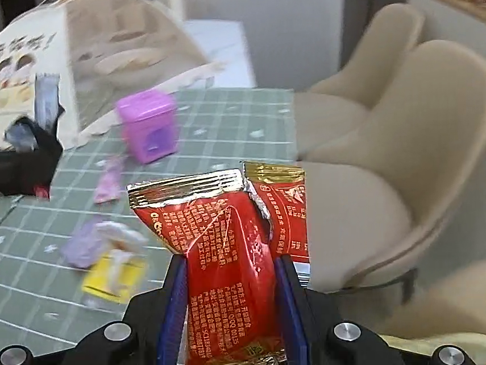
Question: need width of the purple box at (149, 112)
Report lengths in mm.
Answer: 84 mm

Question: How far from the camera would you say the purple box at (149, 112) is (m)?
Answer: 0.499 m

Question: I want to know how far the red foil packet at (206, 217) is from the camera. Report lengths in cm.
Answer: 12.8 cm

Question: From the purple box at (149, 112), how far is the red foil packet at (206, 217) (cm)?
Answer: 40.2 cm

